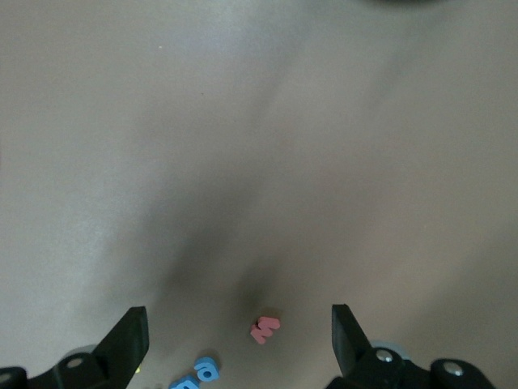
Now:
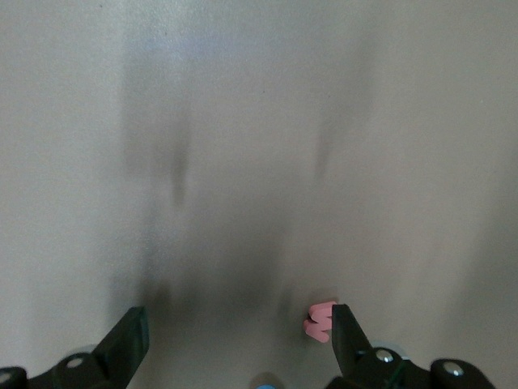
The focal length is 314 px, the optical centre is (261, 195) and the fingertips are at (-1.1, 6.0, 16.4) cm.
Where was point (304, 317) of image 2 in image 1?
[253, 323]
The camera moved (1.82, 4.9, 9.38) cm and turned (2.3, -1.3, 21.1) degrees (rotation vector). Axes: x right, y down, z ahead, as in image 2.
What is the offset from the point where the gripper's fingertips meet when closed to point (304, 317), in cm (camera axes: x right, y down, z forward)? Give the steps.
Match in image 1: (253, 323)
Lens distortion: small, but the shift is too small to rely on once the turn is undone
Depth ≈ 26.1 cm
Right of the camera = (x − centre x) × depth / focal length = (304 − 261) × 26.1 / 314 = 3.6 cm
Down from the camera = (y − centre y) × depth / focal length = (317 − 195) × 26.1 / 314 = 10.1 cm
From the fingertips = (right, down, depth) − fingertips = (3.6, 10.1, 26.1) − (-1.1, 6.0, 16.4) = (4.7, 4.1, 9.7) cm
Between the fingers? no
